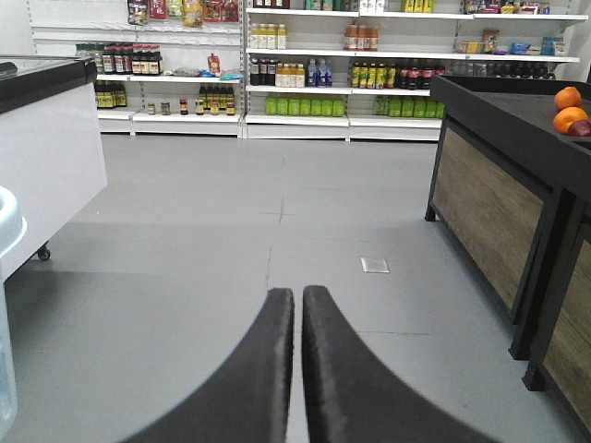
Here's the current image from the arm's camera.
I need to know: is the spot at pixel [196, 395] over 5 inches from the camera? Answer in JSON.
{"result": false}

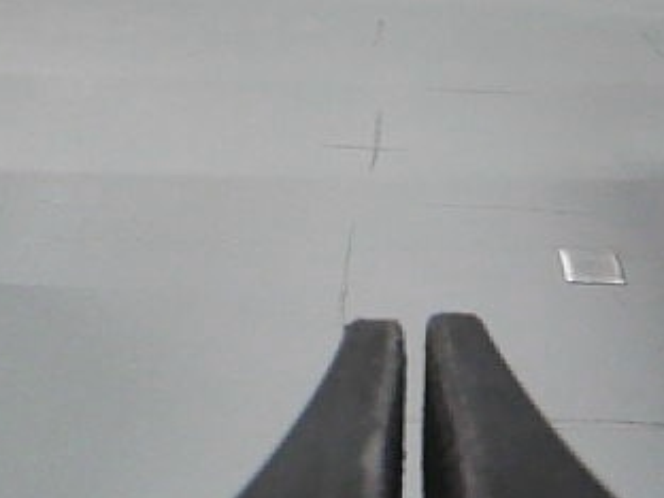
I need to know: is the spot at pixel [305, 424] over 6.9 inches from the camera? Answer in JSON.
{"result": false}

